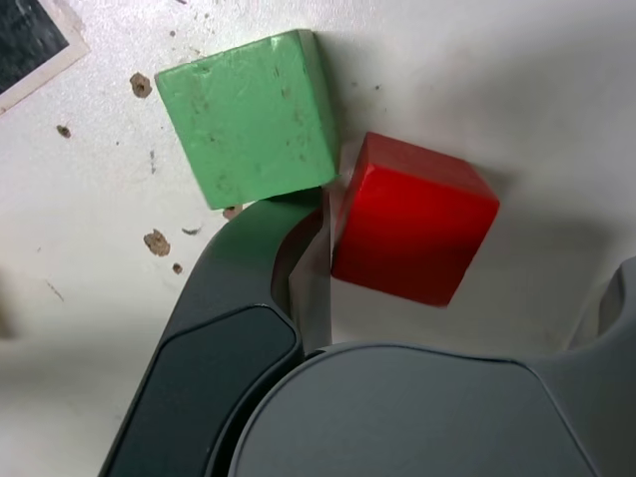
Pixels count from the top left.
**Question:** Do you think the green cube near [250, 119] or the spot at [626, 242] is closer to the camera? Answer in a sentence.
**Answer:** The green cube near [250, 119] is closest.

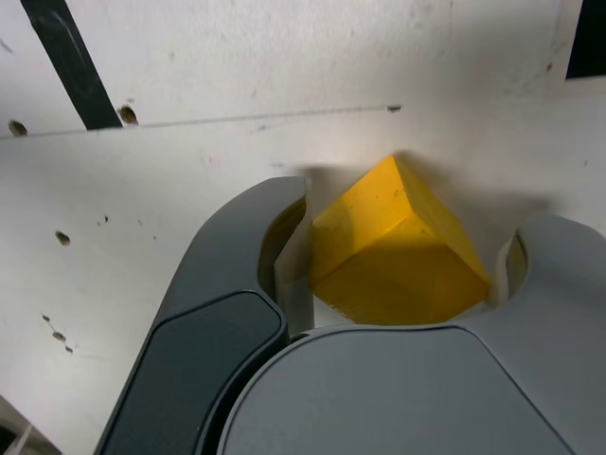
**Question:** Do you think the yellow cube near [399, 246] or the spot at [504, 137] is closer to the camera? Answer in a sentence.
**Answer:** The yellow cube near [399, 246] is closest.

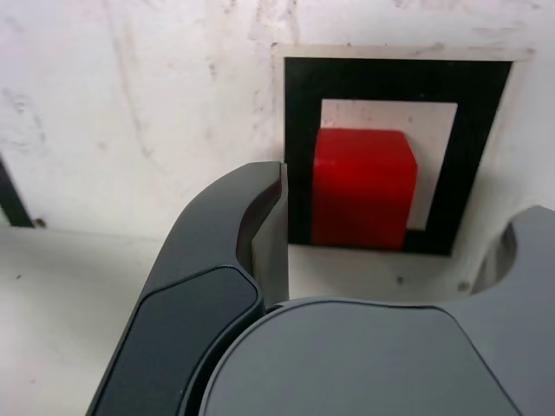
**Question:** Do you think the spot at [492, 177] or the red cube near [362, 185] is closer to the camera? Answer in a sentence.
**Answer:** The red cube near [362, 185] is closest.

